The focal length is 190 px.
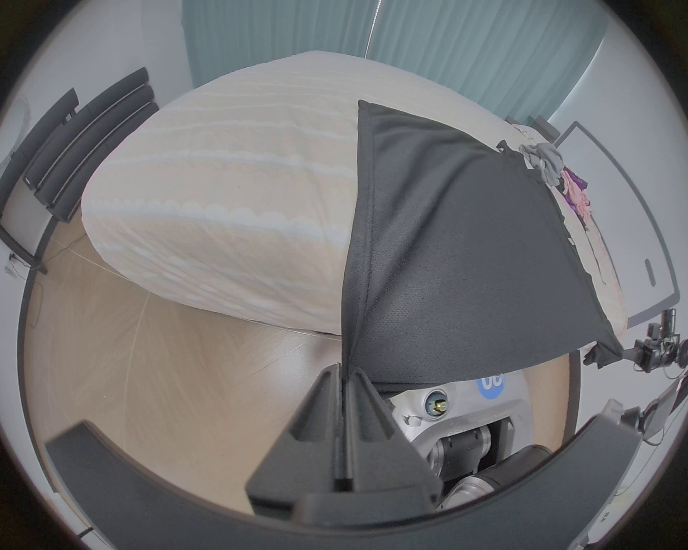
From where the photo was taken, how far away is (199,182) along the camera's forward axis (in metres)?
0.143

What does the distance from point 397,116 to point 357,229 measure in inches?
10.88

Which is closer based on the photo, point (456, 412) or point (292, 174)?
point (292, 174)

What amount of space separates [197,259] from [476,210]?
13.66 inches

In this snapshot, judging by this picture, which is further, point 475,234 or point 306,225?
point 475,234

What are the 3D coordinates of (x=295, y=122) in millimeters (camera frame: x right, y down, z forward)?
(-66, -208, 206)

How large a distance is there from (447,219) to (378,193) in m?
0.083

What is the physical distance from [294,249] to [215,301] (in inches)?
9.55

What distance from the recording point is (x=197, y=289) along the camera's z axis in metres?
0.257

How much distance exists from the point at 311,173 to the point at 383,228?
0.299 ft

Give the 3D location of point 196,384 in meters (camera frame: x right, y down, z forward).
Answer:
(-0.426, 0.316, 0.399)

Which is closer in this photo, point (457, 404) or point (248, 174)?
point (248, 174)

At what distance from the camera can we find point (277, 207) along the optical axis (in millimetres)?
151

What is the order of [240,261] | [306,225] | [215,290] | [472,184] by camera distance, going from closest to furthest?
[306,225]
[240,261]
[472,184]
[215,290]

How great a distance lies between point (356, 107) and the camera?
263 millimetres

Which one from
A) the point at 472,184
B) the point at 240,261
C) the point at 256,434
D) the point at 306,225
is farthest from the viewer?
the point at 256,434

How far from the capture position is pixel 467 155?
257mm

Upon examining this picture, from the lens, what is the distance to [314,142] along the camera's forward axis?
0.633ft

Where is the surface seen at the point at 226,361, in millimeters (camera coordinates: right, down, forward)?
(-332, 245, 444)

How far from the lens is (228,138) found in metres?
0.172

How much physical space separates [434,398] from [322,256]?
0.934 feet

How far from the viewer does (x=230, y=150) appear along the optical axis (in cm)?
16.4

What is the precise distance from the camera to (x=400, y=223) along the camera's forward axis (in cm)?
16.5
